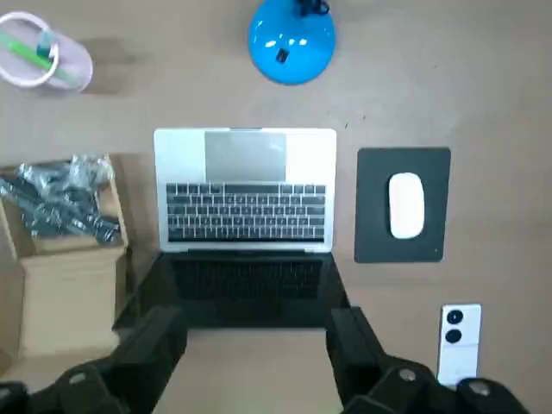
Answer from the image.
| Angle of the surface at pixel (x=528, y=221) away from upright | 90 deg |
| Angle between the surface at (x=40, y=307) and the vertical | 68 deg |
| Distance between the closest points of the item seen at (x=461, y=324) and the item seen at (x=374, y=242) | 8.8 centimeters |
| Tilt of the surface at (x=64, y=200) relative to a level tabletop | 21 deg |
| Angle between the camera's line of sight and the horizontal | 80 deg |
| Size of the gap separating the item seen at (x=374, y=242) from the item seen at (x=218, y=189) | 3.9 centimeters |
